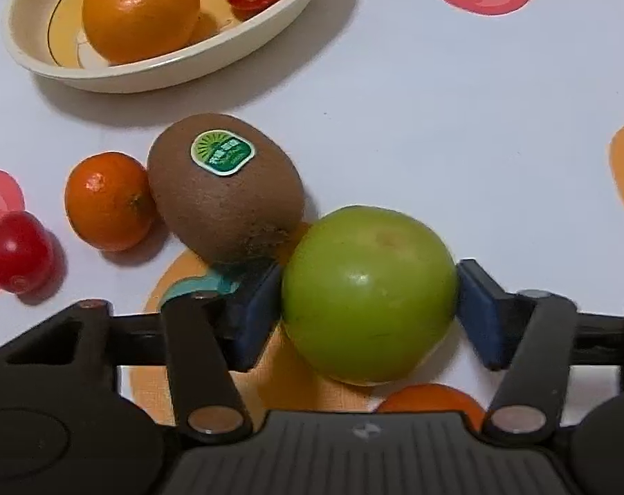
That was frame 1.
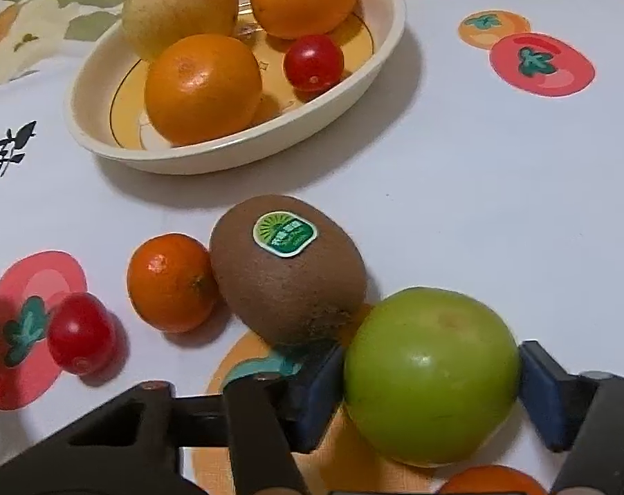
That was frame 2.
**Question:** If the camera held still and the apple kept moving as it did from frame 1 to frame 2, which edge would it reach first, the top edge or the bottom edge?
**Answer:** the bottom edge

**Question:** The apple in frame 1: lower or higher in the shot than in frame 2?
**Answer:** higher

